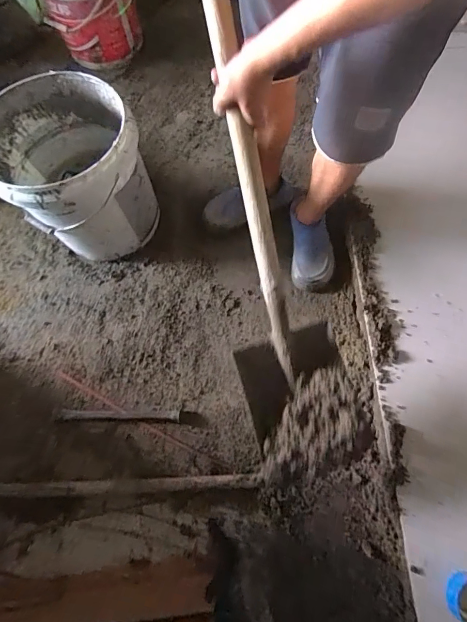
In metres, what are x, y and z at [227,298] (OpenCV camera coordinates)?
(-0.013, -0.039, 1.003)

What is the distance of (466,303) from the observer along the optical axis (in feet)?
2.965

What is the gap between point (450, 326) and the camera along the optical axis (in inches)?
34.26

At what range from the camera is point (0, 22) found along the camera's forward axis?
1.344 m

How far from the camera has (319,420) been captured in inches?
28.97

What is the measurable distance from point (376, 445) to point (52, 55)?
5.896 feet

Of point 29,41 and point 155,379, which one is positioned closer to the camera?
point 155,379

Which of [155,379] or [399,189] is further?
[399,189]

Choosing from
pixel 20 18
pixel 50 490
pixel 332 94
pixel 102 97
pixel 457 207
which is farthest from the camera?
pixel 20 18

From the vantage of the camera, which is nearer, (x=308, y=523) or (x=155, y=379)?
(x=308, y=523)

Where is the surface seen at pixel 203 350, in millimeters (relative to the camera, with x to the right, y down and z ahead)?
(-69, 87, 970)

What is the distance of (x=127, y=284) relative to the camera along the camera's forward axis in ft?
3.380

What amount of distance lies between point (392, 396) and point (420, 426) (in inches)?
3.06

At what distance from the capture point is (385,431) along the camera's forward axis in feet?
2.744

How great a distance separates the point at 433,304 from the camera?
2.935 ft

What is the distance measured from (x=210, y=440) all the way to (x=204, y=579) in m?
0.236

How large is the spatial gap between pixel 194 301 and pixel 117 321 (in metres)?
0.196

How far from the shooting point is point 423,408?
0.835 meters

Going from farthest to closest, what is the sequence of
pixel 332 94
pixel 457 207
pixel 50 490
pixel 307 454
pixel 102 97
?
pixel 457 207
pixel 50 490
pixel 102 97
pixel 307 454
pixel 332 94

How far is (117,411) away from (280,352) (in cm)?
42.8

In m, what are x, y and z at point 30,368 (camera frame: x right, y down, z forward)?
(-0.473, 0.123, 0.981)

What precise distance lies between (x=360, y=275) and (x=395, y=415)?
1.042ft

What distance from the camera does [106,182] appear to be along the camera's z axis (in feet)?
2.456
